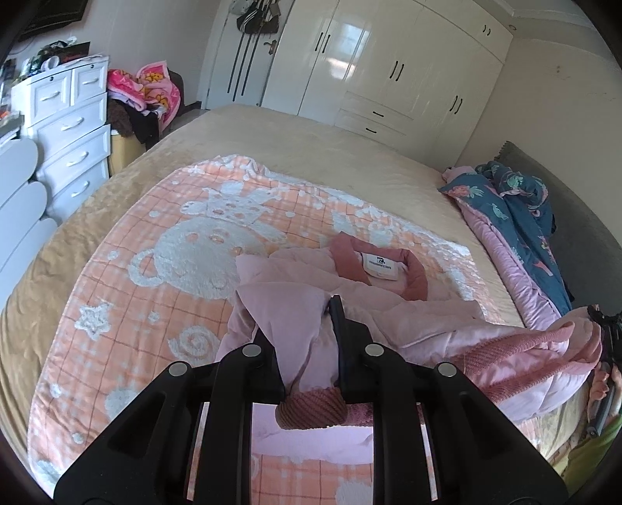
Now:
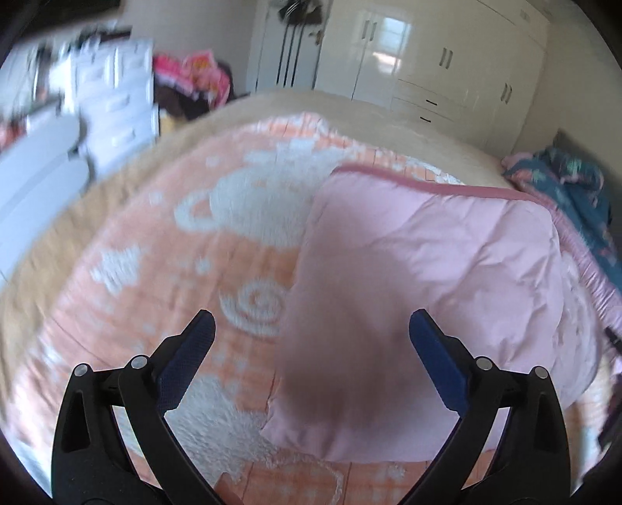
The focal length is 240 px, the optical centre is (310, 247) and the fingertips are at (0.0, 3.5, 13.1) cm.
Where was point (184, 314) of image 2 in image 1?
[146, 354]
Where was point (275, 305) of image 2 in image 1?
[205, 344]
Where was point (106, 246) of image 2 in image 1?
[81, 301]
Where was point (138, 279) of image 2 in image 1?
[109, 327]
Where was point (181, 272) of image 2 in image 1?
[139, 322]
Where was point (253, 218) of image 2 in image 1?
[187, 272]
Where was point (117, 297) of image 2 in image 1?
[97, 343]
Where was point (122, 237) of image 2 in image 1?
[92, 292]
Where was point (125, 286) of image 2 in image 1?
[101, 334]
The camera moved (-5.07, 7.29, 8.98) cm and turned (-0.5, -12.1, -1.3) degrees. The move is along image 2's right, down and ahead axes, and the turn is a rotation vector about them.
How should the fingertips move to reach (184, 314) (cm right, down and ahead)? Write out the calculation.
Same point in image 1: (146, 354)
Lens distortion: too large to triangulate
Estimated depth ~ 19.2 cm
Right of the camera ~ -11.6 cm
Down from the camera ~ 6.1 cm
Offset = (right, down, depth) - fingertips = (-11.6, 6.1, 19.2) - (0.0, 3.5, 13.1) = (-11.6, 2.6, 6.1) cm
Is that point where the fingertips would close? no
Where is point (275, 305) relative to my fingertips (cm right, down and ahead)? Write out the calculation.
Same point in image 1: (205, 344)
Lens distortion: too large to triangulate
Estimated depth ~ 22.5 cm
Right of the camera ~ -3.5 cm
Down from the camera ~ 5.6 cm
Offset = (right, down, depth) - fingertips = (-3.5, 5.6, 22.5) - (0.0, 3.5, 13.1) = (-3.5, 2.1, 9.4) cm
Is that point where the fingertips would close? no
